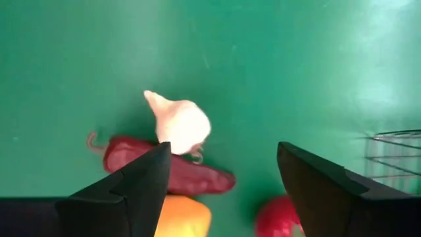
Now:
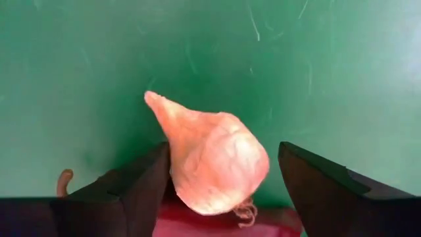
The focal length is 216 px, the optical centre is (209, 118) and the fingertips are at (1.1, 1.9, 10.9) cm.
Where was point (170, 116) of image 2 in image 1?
[158, 104]
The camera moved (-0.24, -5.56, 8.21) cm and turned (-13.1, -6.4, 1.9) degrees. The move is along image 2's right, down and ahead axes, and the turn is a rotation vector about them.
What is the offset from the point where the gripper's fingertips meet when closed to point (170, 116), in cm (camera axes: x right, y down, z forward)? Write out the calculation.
Same point in image 1: (158, 104)
Lens distortion: small
Corrected for the turn = (158, 104) rotated by (13.1, 6.4, -1.9) degrees = (180, 55)
Shift in y = 55 − 116 = -61 px
Pixels from centre = 55 − 118 = -63 px
Depth = (focal length × move down − pixels from centre × move ahead) / shift = (216 × (-5.56) − (-63) × 8.21) / (-61) = (-1200.96 − (-517.23)) / (-61) = -683.73 / (-61) = 11.2 cm
Right of the camera = (x − centre x) × depth / focal length = (170 − 209) × 11.2 / 216 = -2.0 cm
Down from the camera = (y − centre y) × depth / focal length = (116 − 118) × 11.2 / 216 = -0.1 cm
From the fingertips = (right, down, depth) − fingertips = (-2.0, -0.1, 11.2) − (1.1, 1.9, 10.9) = (-3.1, -2.0, 0.3) cm
Between the fingers? maybe
